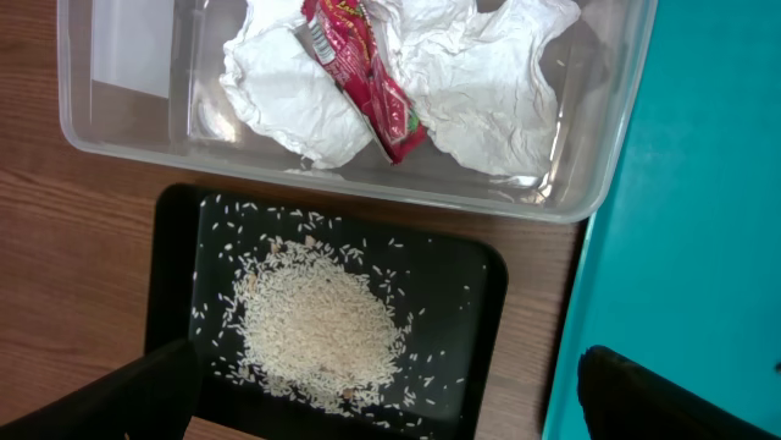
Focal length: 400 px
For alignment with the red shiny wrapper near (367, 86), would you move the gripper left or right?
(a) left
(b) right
a
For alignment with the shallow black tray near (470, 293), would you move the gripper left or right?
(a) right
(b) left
a
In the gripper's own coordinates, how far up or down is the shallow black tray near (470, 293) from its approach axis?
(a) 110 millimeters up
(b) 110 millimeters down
b
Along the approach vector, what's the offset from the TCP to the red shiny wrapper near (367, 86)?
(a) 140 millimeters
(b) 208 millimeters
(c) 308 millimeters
b
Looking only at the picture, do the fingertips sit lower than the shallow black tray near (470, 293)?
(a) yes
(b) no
a
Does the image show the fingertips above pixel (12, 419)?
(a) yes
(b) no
a
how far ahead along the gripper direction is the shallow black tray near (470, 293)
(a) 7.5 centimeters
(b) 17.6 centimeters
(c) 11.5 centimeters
b
